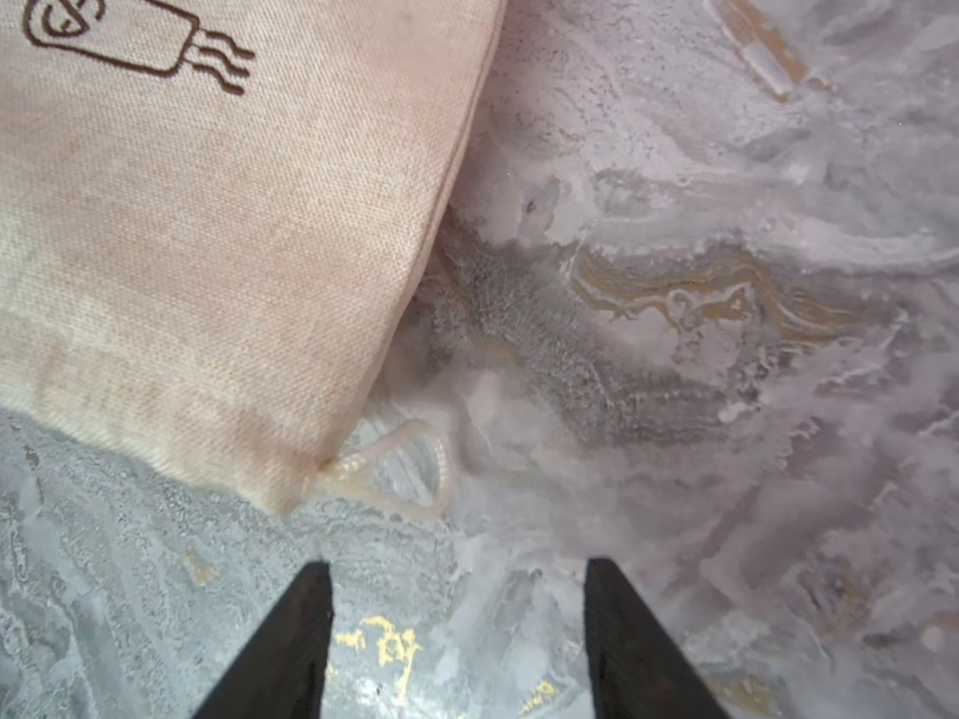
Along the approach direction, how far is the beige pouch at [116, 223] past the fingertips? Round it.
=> Around 7 centimetres.
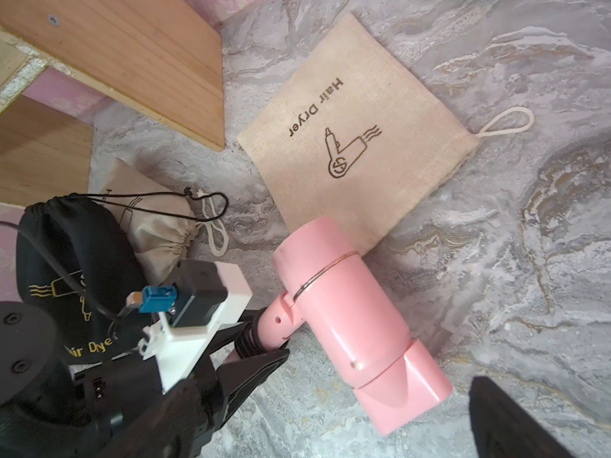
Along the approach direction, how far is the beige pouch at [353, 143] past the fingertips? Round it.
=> Around 29 centimetres.
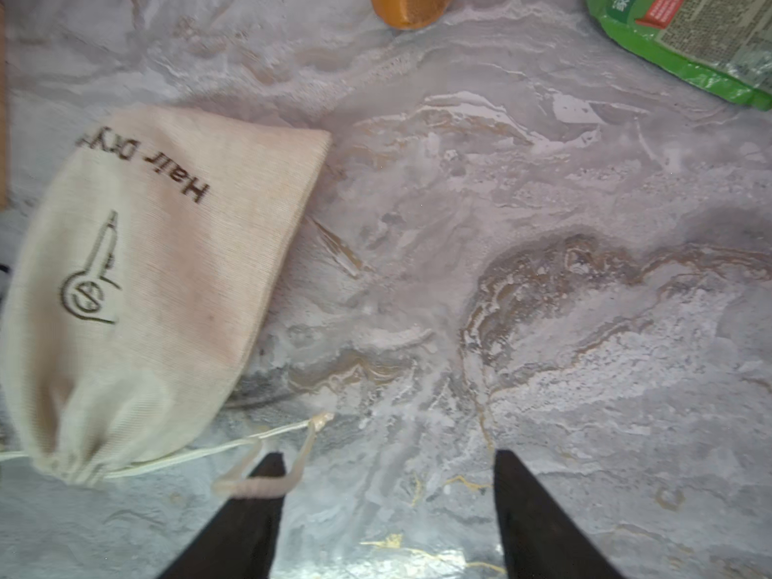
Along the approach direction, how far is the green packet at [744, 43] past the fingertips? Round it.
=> Around 19 centimetres.
